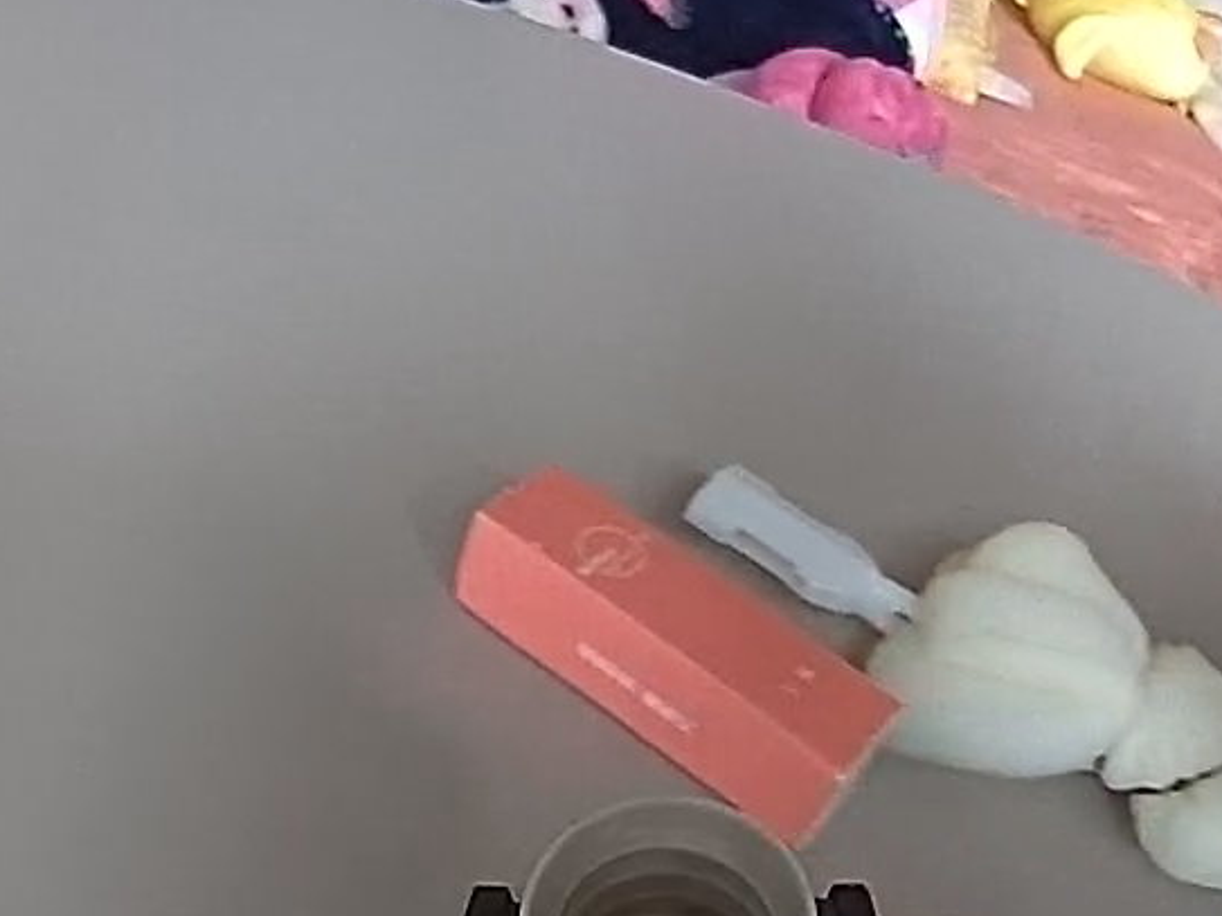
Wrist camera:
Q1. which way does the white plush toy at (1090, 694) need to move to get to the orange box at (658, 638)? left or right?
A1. left

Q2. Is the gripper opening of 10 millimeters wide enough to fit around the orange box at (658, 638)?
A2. no

